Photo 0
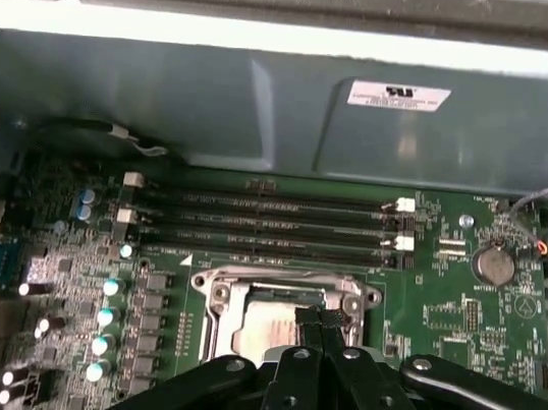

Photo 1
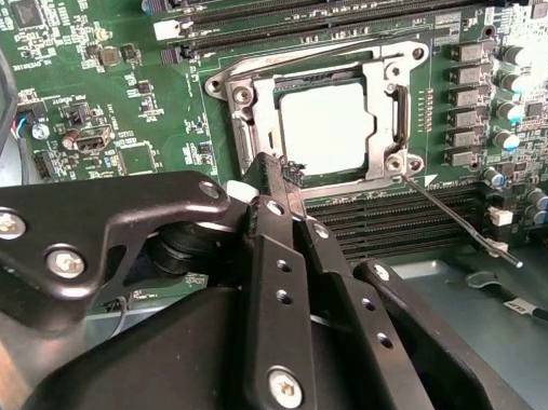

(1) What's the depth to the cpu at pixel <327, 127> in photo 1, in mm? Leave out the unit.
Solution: 202
